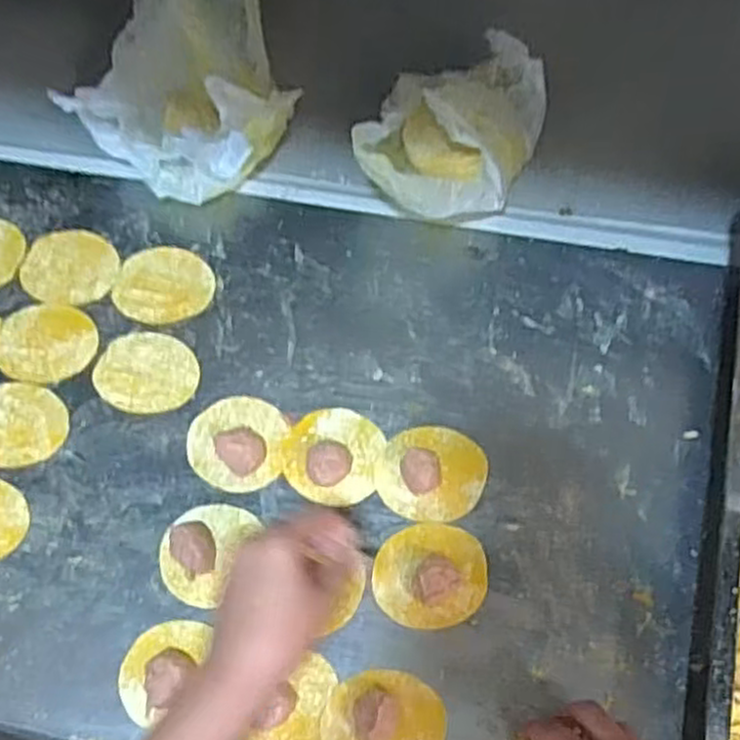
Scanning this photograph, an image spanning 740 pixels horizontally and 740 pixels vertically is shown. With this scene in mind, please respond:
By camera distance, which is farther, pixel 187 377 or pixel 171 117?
pixel 171 117

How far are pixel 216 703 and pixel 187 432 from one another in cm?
27.1

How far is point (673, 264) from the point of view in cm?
66.4

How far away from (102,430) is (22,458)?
0.067m

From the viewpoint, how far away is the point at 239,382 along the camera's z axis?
0.622 meters

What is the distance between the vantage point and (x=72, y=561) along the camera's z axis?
54.7 centimetres

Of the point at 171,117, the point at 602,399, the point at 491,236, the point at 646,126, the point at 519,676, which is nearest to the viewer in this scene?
the point at 519,676

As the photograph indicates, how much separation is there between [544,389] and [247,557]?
0.296m

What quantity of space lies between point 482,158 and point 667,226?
172 mm

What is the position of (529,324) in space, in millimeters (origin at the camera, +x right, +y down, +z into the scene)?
(129, -30, 640)

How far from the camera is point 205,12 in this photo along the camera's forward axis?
75.5cm

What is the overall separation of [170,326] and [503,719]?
0.413 m

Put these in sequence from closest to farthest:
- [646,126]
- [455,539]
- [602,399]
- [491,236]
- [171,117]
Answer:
[455,539], [602,399], [491,236], [171,117], [646,126]

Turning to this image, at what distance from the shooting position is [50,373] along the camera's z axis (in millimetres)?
633

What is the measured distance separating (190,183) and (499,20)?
349 millimetres

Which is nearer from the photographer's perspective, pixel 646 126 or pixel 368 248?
pixel 368 248

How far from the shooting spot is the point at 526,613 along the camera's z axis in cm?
51.4

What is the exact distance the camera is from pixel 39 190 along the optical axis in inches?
28.89

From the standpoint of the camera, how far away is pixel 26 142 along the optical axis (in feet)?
2.695

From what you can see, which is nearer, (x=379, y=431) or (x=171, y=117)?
(x=379, y=431)

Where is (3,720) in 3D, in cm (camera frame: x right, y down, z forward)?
(-25.7, 24.4, 48.5)

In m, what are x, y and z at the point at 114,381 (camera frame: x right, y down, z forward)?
(-0.207, 0.015, 0.625)

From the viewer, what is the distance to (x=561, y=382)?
0.611m
